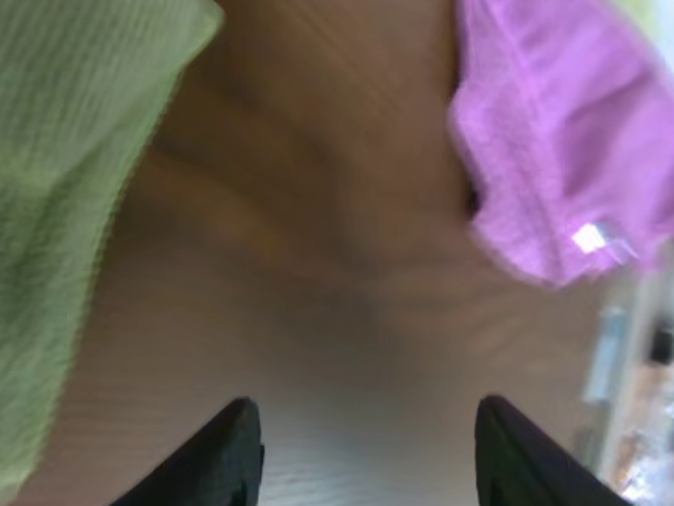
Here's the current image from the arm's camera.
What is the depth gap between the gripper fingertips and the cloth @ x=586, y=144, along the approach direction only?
Close to 223 mm.
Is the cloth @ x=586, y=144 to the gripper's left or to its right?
The cloth @ x=586, y=144? right.
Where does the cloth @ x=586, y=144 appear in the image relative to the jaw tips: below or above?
The cloth @ x=586, y=144 appears above the jaw tips in the image.
